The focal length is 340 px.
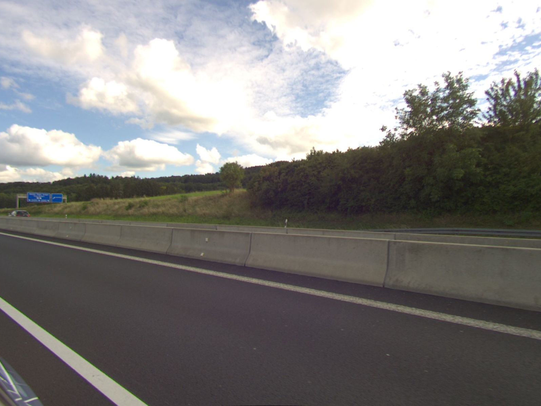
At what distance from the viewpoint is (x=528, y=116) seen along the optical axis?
21794 millimetres

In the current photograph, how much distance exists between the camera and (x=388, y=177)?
87.7 ft

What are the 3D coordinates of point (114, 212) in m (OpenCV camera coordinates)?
(-26.80, 1.55, 58.01)

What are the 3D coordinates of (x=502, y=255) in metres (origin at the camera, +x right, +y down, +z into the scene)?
(3.43, 0.75, 4.96)

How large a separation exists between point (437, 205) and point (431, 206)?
1.13 feet

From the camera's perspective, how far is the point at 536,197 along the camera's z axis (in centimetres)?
2044

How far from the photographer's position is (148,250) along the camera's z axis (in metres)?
11.2

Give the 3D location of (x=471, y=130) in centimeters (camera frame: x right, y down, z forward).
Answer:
(1531, -538, 2561)

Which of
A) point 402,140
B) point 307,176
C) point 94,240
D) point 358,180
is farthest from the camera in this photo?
point 307,176

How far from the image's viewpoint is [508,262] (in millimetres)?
4942

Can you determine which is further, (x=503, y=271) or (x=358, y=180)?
(x=358, y=180)

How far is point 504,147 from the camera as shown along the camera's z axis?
76.9 feet

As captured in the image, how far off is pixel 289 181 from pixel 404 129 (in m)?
11.3

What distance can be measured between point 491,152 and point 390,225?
27.0 ft

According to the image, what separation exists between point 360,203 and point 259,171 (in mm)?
15186

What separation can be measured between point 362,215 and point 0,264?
24.4 metres

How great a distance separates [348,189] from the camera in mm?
28939

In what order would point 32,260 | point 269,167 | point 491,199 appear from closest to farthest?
point 32,260 < point 491,199 < point 269,167

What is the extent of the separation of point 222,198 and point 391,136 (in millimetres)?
23027

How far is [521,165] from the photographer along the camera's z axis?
71.2ft

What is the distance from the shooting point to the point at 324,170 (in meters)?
32.2

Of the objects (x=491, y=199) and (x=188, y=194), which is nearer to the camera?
(x=491, y=199)
